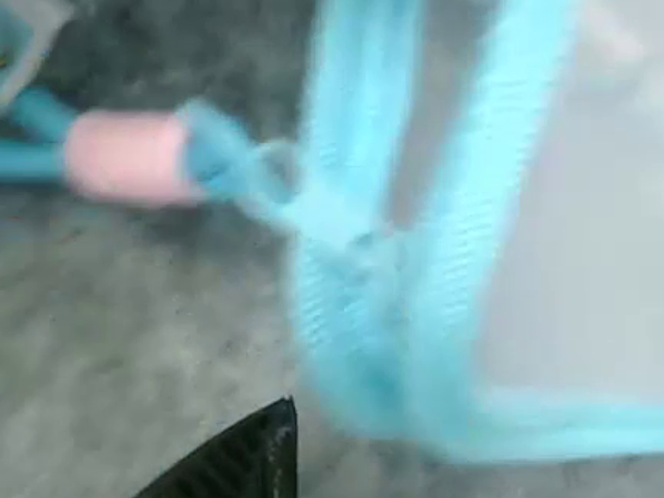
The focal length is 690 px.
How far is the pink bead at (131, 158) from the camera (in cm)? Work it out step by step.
True span ≈ 2.6 cm
Opposite edges: (64, 157), (181, 160)
Span in pixels = √((181 - 64)² + (160 - 157)²) = 117 px
Depth = focal length · true span / span in pixels = 690 · 2.6 / 117 = 15.3 cm
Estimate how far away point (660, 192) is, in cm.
22.6
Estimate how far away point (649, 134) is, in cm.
22.3
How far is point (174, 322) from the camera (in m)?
0.161
